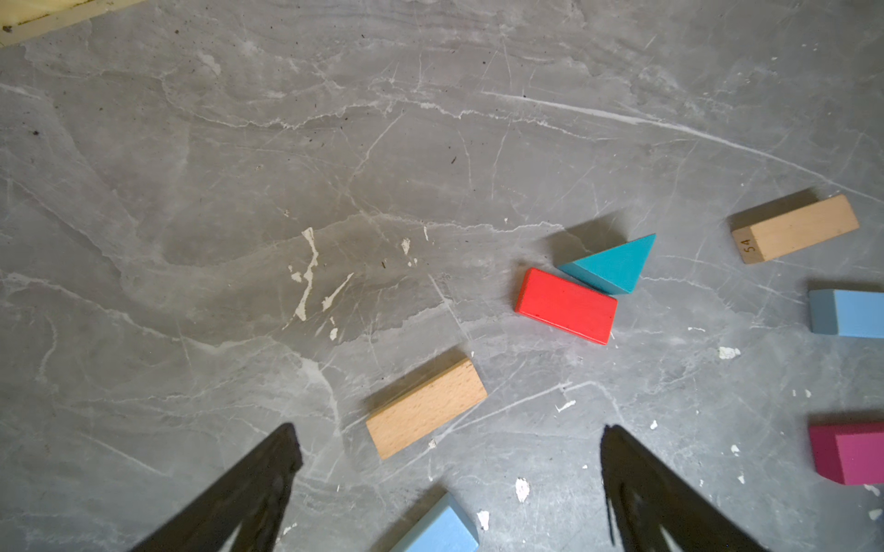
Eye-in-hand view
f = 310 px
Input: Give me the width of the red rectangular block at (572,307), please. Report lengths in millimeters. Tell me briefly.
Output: To fit around the red rectangular block at (572,307), the fingers should spread 29 millimeters.
